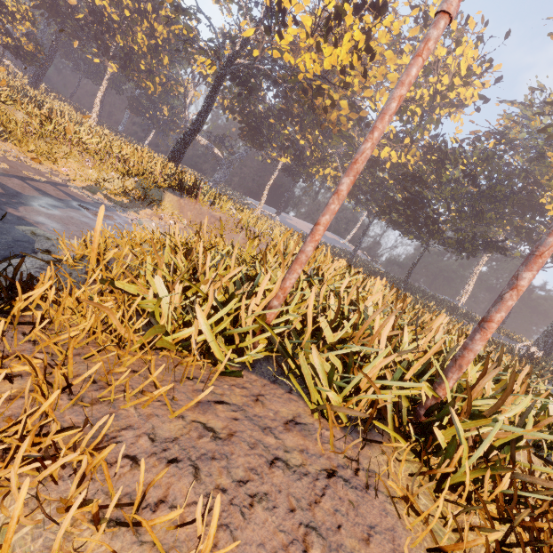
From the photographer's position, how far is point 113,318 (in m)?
2.82

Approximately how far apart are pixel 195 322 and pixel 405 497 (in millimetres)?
2275

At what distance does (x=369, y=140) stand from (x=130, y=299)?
145 inches

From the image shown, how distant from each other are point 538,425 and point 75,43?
19.5 metres

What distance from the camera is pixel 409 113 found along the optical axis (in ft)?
114

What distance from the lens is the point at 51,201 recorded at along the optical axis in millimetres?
8321

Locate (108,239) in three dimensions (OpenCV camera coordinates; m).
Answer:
(-3.29, -0.72, 5.57)

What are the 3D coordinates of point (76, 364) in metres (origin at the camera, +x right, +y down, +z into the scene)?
(-1.76, 0.78, 2.49)

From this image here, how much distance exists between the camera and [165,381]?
108 inches

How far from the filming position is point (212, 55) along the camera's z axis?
2940cm

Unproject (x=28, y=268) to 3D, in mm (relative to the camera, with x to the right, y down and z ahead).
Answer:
(-3579, -107, 4096)

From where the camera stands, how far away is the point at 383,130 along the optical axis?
317cm

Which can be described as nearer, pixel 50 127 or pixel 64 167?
pixel 64 167

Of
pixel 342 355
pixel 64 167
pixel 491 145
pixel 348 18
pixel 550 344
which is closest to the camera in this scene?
pixel 342 355

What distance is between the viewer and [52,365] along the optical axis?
2200 millimetres

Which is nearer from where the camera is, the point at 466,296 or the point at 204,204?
the point at 204,204

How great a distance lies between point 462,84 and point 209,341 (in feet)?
169

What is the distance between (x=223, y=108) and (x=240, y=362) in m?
59.7

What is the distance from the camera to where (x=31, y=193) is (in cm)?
807

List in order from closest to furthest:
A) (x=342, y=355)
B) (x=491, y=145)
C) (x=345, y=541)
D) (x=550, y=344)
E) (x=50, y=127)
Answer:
(x=345, y=541), (x=342, y=355), (x=50, y=127), (x=550, y=344), (x=491, y=145)

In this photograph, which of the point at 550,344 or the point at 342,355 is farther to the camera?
the point at 550,344

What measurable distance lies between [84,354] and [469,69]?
54.9 m

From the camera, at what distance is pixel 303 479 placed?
2.15 m
